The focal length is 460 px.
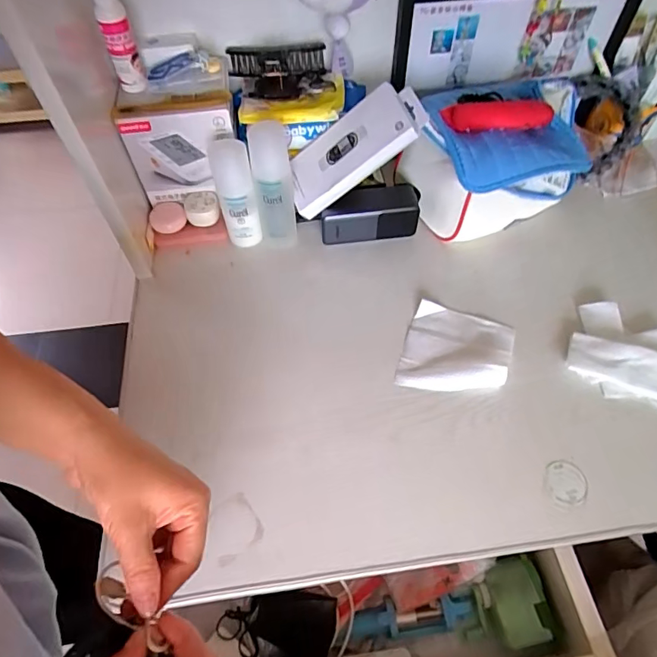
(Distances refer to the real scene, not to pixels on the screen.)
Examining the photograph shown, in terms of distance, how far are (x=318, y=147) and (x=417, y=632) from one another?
0.574 meters

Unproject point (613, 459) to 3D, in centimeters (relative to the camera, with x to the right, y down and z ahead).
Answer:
(29.0, 13.3, 47.0)

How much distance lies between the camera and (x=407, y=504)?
44.8 centimetres

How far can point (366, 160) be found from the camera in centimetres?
55.1

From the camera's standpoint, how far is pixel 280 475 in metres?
0.471

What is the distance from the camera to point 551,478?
0.461m

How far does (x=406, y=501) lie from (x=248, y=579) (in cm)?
16.1

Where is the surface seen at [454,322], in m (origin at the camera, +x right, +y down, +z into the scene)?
(0.153, -0.008, 0.561)

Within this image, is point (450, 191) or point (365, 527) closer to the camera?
point (365, 527)

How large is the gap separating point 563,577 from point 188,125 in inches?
25.07

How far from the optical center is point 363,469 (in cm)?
46.8

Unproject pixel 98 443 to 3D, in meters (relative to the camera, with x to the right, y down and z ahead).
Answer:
(-0.145, 0.072, 0.292)

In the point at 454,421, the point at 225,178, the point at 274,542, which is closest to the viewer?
the point at 274,542

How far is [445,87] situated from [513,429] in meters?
0.478

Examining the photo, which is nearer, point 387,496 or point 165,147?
point 387,496

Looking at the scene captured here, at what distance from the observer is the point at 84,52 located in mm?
530

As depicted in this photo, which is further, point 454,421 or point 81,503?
point 81,503

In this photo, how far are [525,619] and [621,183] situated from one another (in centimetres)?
60.2

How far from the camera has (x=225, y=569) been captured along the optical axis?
1.366ft

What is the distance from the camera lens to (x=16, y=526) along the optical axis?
338mm

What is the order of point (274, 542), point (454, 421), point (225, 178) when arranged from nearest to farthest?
point (274, 542), point (454, 421), point (225, 178)

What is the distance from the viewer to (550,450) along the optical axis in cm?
47.8

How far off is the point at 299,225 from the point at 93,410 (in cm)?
42.5
